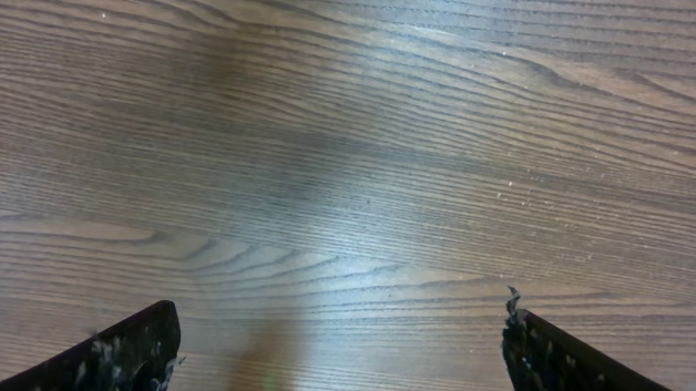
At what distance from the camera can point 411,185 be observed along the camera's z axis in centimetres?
25.0

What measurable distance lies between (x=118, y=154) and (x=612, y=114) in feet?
1.065

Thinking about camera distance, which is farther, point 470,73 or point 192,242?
point 192,242

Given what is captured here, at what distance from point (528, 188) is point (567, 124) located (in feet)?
0.160

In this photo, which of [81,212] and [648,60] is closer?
[648,60]

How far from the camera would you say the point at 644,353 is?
12.89 inches

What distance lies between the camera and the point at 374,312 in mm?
298

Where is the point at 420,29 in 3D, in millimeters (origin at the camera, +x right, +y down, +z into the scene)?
(42, -97, 209)

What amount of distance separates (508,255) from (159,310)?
0.841ft

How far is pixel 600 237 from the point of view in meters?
0.273

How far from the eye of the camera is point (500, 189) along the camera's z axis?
0.253m

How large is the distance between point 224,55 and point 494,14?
0.159 meters

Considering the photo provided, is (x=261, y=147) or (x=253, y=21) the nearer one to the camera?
(x=253, y=21)

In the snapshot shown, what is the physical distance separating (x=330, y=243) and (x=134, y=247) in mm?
146

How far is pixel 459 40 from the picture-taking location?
0.212m

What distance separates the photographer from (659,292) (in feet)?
0.975

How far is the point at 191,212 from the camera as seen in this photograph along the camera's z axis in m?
0.254

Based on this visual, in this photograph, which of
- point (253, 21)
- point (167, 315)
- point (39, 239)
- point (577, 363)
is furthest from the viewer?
point (39, 239)

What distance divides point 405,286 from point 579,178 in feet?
0.486

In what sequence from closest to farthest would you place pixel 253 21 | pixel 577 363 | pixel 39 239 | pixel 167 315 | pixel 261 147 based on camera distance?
pixel 577 363, pixel 167 315, pixel 253 21, pixel 261 147, pixel 39 239

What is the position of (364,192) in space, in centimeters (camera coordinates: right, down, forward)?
(1.1, -0.2, 25.2)

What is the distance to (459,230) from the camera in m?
0.267

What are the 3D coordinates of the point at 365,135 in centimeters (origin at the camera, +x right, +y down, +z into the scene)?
(1.1, -3.9, 23.5)
